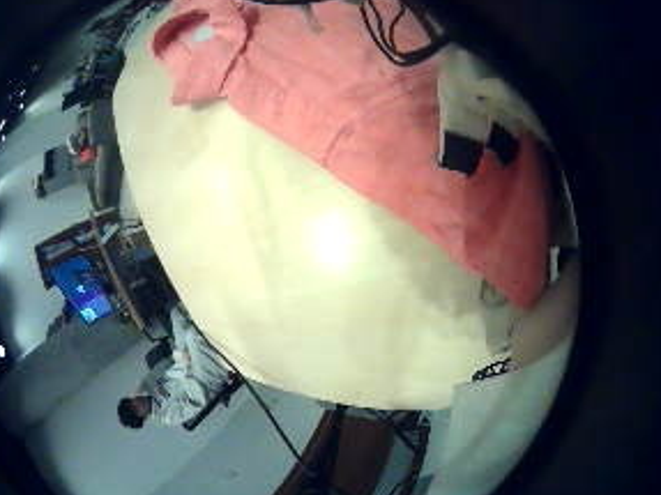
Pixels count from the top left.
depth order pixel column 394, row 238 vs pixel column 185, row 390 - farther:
Pixel column 185, row 390.
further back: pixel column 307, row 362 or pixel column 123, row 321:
Pixel column 123, row 321.
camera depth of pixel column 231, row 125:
10 cm.
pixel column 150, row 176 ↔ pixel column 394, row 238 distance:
29 cm.
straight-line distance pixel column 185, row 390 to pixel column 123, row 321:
119 cm.
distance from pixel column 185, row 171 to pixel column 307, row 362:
24 cm.
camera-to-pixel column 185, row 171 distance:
13 cm.
